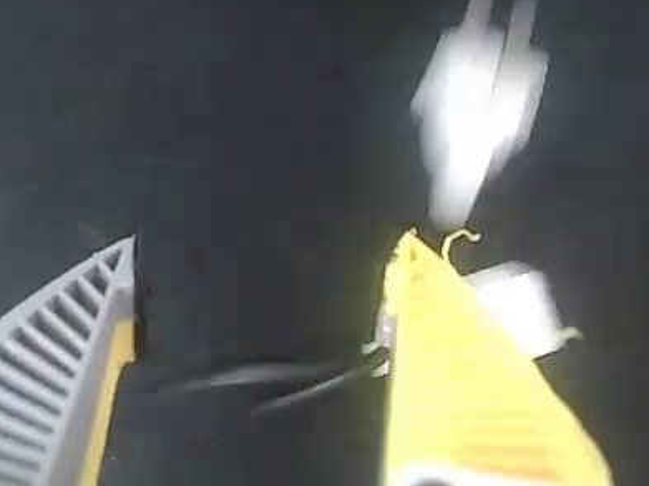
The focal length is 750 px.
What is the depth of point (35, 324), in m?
0.107
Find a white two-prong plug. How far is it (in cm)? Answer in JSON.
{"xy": [472, 102], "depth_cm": 26.7}
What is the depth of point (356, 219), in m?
0.264
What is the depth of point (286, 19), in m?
0.262
